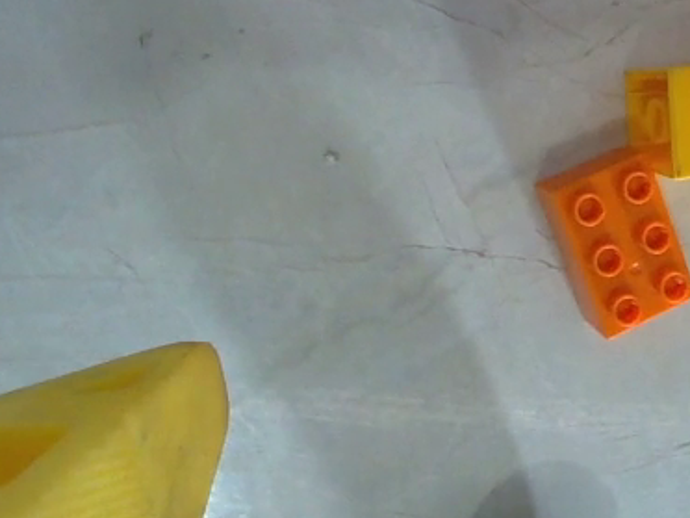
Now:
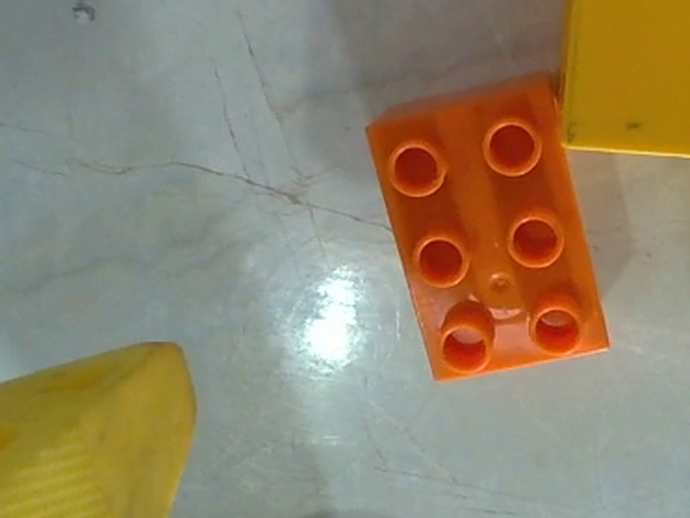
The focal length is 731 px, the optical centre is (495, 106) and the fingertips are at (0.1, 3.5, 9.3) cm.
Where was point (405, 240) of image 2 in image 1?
[583, 254]
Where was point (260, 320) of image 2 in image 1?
[466, 341]
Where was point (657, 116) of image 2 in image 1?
out of view
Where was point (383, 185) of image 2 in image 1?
[563, 226]
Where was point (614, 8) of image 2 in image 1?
[688, 104]
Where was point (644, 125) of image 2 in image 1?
out of view
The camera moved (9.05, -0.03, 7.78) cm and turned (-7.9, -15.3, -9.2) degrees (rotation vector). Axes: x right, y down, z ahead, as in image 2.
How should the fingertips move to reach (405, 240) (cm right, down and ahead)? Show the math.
Same point in image 1: (583, 254)
Lens distortion: small
With the camera's turn undone = (583, 254) rotated by (7.9, 15.3, 9.2) degrees = (769, 186)
Parallax in x = 769 - 405 = 364 px
Pixels from centre = 769 - 495 = 274 px
Depth = (focal length · move right - pixels from centre · move ahead) / parallax = (731 · 9.05 - 274 · 7.78) / 364 = (6615.55 - 2131.72) / 364 = 4483.83 / 364 = 12.3 cm
Right of the camera = (x - centre x) · depth / focal length = (405 - 495) · 12.3 / 731 = -1.5 cm
Down from the camera = (y - centre y) · depth / focal length = (240 - 106) · 12.3 / 731 = 2.3 cm
Offset = (right, down, depth) - fingertips = (-1.5, 2.3, 12.3) - (0.1, 3.5, 9.3) = (-1.6, -1.2, 3.0) cm
Would closing now pinch that exact spot? no
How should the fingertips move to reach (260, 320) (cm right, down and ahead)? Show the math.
Same point in image 1: (466, 341)
Lens distortion: small
With the camera's turn undone = (466, 341) rotated by (7.9, 15.3, 9.2) degrees = (632, 245)
Parallax in x = 632 - 260 = 372 px
Pixels from centre = 632 - 495 = 137 px
Depth = (focal length · move right - pixels from centre · move ahead) / parallax = (731 · 9.05 - 137 · 7.78) / 372 = (6615.55 - 1065.86) / 372 = 5549.69 / 372 = 14.9 cm
Right of the camera = (x - centre x) · depth / focal length = (260 - 495) · 14.9 / 731 = -4.8 cm
Down from the camera = (y - centre y) · depth / focal length = (320 - 106) · 14.9 / 731 = 4.4 cm
Offset = (right, down, depth) - fingertips = (-4.8, 4.4, 14.9) - (0.1, 3.5, 9.3) = (-4.9, 0.9, 5.6) cm
Would closing now pinch that exact spot? no
